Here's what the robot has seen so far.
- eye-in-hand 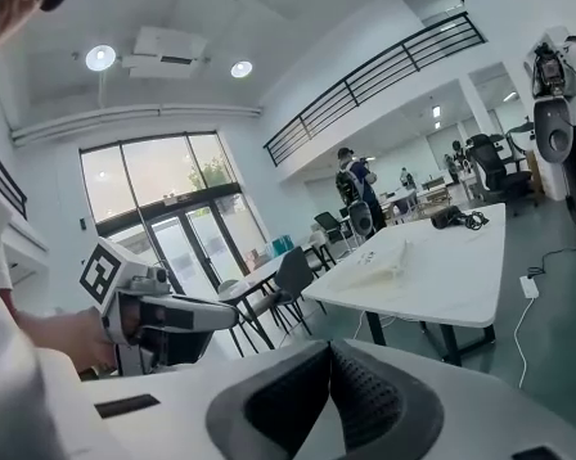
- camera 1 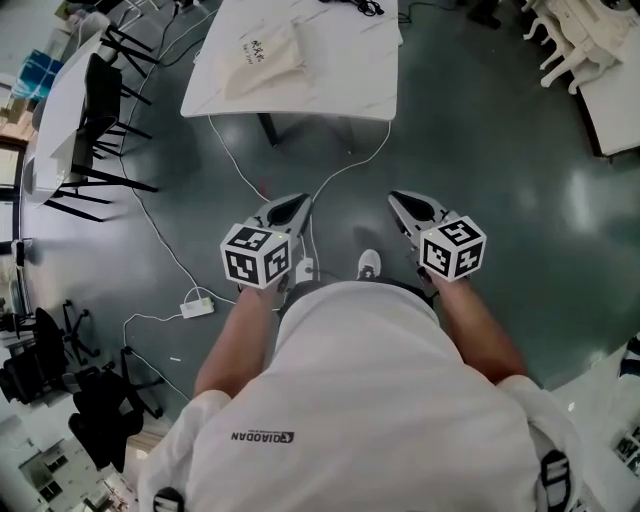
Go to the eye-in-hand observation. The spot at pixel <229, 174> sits 5.53 meters from the camera.
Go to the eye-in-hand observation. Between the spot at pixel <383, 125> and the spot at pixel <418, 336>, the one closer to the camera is the spot at pixel <418, 336>.
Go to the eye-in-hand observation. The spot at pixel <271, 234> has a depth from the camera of 5.50 meters.
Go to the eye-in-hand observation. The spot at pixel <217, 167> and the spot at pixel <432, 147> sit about 6.96 meters from each other.
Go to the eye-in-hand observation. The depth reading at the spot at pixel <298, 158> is 5.45 meters.
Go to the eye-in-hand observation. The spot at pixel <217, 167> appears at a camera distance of 5.32 meters.
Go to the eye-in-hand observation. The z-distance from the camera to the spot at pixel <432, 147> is 5.35 meters.
